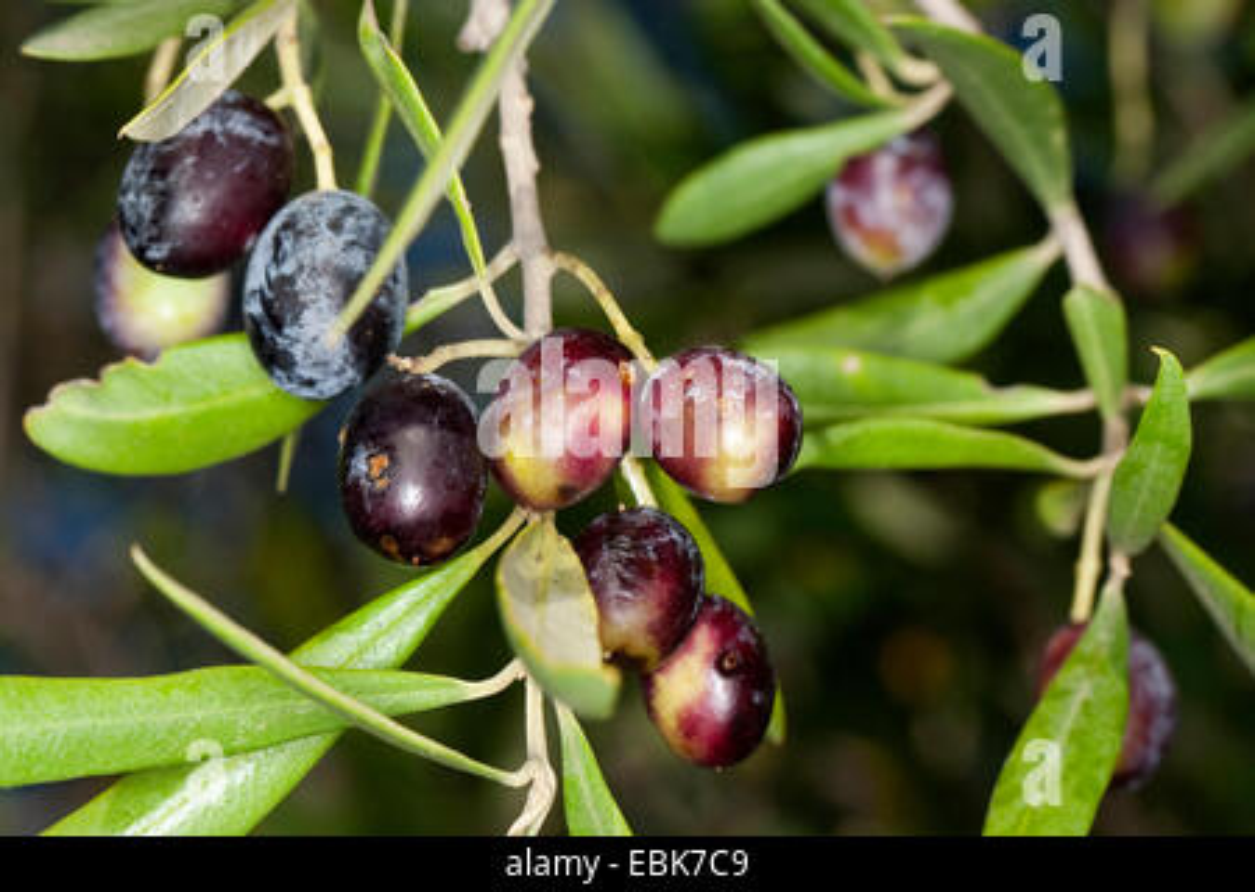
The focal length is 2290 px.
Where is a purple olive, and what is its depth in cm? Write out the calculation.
Position in the image: (414, 469)
Edge pixels: (411, 377), (414, 564)
Size in pixels = sqrt((414 - 411)^2 + (564 - 377)^2) = 187 px
Actual size: about 1.9 cm
Distance = focal length * actual size / size in pixels = 2290 * 1.9 / 187 = 23.3 cm
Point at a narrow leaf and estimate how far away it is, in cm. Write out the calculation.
Position in the image: (274, 765)
Edge pixels: (46, 832), (497, 542)
Size in pixels = sqrt((497 - 46)^2 + (832 - 542)^2) = 536 px
Actual size: about 5.6 cm
Distance = focal length * actual size / size in pixels = 2290 * 5.6 / 536 = 23.9 cm
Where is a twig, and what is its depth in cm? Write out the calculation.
Position in the image: (455, 355)
Edge pixels: (391, 366), (520, 344)
Size in pixels = sqrt((520 - 391)^2 + (366 - 344)^2) = 131 px
Actual size: about 1.3 cm
Distance = focal length * actual size / size in pixels = 2290 * 1.3 / 131 = 22.7 cm
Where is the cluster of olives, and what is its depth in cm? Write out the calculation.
Position in the image: (517, 433)
Edge pixels: (138, 149), (773, 678)
Size in pixels = sqrt((773 - 138)^2 + (678 - 149)^2) = 826 px
Actual size: about 8.3 cm
Distance = focal length * actual size / size in pixels = 2290 * 8.3 / 826 = 23.0 cm
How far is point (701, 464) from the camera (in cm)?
22.8
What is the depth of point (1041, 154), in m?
0.307
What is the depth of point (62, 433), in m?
0.247
